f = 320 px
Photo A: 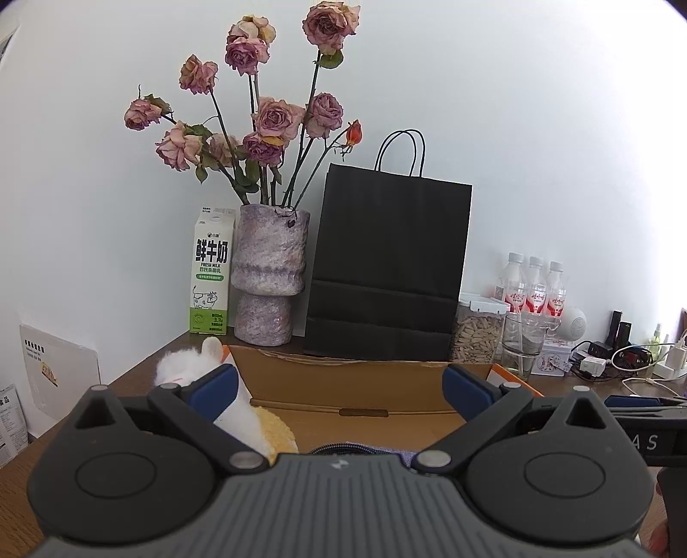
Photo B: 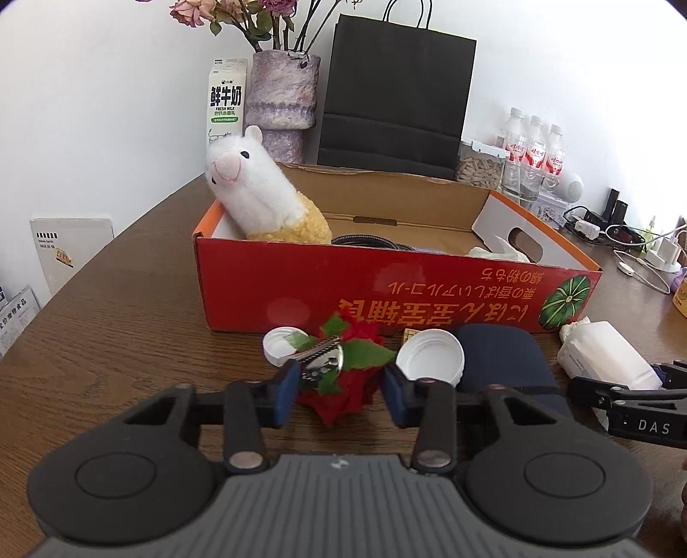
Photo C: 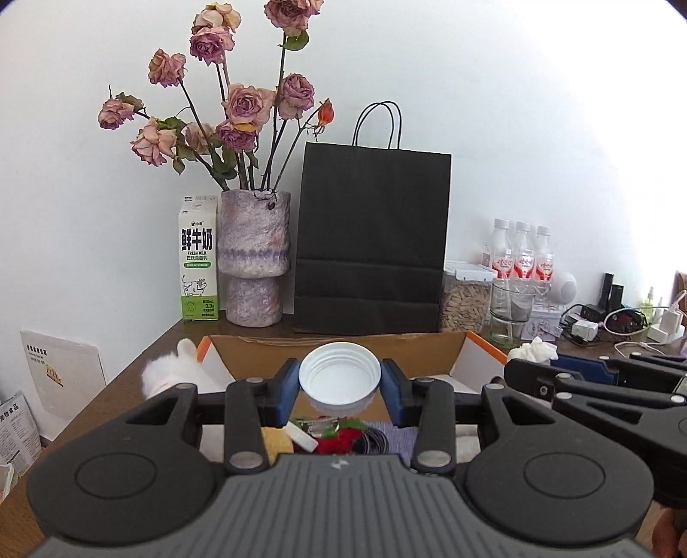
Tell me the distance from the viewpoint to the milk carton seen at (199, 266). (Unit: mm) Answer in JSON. {"estimate_mm": 549}
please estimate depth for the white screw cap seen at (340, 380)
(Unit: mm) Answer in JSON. {"estimate_mm": 134}
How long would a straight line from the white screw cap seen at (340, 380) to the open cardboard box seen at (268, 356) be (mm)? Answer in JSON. {"estimate_mm": 243}
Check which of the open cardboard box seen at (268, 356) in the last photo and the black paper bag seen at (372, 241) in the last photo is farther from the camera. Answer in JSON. {"estimate": "black paper bag"}
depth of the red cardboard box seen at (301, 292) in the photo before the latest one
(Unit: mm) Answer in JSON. {"estimate_mm": 195}
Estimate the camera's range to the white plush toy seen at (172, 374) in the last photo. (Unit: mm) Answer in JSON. {"estimate_mm": 176}
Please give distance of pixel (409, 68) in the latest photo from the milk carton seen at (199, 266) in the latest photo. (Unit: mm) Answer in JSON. {"estimate_mm": 589}
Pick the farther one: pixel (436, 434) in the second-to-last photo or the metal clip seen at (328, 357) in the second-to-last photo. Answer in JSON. {"estimate": "metal clip seen at (328, 357) in the second-to-last photo"}
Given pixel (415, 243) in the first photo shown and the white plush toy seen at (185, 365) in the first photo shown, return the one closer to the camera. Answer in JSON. {"estimate": "white plush toy seen at (185, 365) in the first photo shown"}
